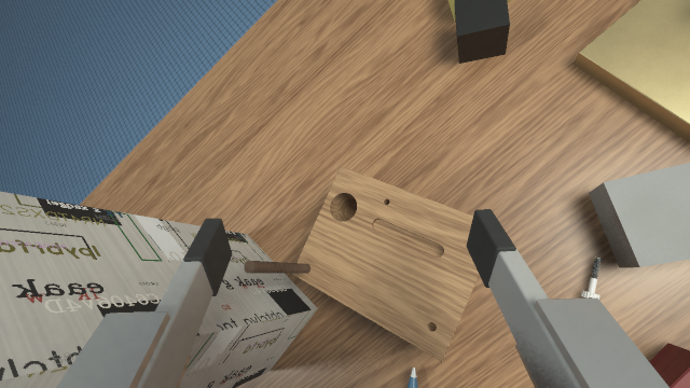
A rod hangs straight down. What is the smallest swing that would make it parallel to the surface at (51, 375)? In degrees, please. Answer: 1 degree
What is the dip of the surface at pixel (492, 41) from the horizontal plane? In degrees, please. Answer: 90 degrees
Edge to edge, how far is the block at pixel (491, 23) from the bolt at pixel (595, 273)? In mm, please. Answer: 171 mm
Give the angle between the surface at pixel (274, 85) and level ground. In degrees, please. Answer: 0 degrees
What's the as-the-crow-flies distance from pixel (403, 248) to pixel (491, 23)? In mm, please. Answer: 180 mm
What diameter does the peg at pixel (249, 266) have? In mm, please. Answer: 7 mm
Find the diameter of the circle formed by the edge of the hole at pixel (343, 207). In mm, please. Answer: 21 mm
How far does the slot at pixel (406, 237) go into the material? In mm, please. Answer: 5 mm
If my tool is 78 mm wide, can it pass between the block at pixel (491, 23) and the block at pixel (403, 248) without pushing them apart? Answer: Yes
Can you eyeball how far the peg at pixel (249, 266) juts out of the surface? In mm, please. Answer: 68 mm
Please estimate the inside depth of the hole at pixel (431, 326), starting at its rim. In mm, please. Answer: 5 mm
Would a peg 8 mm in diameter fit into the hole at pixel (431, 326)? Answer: No
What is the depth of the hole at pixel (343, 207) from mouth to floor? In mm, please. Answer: 34 mm
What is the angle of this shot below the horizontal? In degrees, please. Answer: 65 degrees
